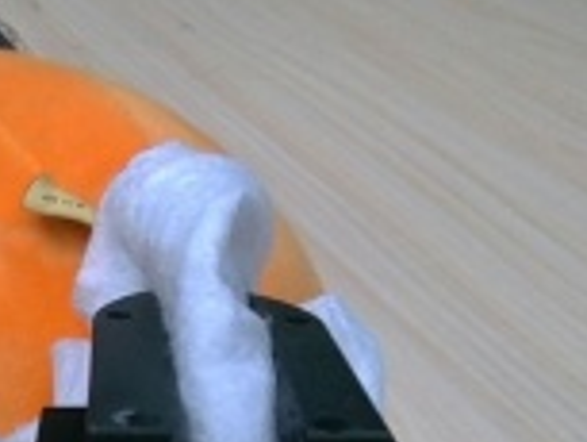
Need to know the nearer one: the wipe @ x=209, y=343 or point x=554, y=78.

It's the wipe @ x=209, y=343.

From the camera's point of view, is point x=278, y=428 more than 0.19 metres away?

no

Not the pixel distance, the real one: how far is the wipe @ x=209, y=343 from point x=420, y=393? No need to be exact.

I'd say 0.18 metres.

